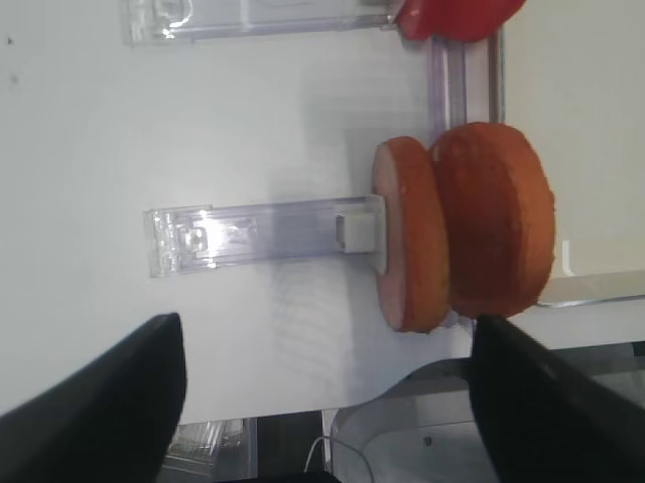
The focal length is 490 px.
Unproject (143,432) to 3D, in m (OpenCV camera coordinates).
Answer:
(-0.035, 0.041, 0.096)

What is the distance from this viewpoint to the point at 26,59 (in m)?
0.270

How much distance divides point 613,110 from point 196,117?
245 mm

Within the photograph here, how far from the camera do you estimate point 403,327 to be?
0.216 m

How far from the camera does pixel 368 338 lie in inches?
11.89

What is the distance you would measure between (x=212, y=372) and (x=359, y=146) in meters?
0.161

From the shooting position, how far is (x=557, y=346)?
0.314 metres

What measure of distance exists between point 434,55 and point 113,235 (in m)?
0.212

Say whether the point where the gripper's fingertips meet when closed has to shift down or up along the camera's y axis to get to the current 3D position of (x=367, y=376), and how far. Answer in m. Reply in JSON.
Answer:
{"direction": "down", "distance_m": 0.069}

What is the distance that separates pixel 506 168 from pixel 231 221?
0.509 feet

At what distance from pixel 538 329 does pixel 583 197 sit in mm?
86

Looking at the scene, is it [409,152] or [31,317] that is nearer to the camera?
[409,152]

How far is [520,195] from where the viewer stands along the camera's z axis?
0.200 metres

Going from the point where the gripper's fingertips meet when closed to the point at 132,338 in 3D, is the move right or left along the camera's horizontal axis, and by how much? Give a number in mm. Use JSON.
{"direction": "left", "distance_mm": 40}

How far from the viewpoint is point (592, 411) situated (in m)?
0.076

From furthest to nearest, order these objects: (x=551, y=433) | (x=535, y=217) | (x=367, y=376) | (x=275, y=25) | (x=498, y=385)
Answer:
(x=367, y=376)
(x=275, y=25)
(x=535, y=217)
(x=498, y=385)
(x=551, y=433)

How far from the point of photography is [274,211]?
28.8 centimetres

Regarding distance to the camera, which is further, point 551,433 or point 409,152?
point 409,152

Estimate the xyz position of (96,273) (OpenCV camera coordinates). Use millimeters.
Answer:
(-130, 31, 285)

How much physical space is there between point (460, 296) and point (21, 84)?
0.261 meters

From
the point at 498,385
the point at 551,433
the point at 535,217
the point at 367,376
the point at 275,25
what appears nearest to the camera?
the point at 551,433

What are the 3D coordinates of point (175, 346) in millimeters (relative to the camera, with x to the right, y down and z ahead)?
(-34, 29, 113)

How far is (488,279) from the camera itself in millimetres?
226

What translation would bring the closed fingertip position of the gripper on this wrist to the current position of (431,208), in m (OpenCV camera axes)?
(0.042, -0.032, 0.076)

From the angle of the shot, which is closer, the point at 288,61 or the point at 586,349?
the point at 288,61

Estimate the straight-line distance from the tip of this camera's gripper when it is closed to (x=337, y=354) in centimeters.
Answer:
18.9

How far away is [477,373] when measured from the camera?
112 mm
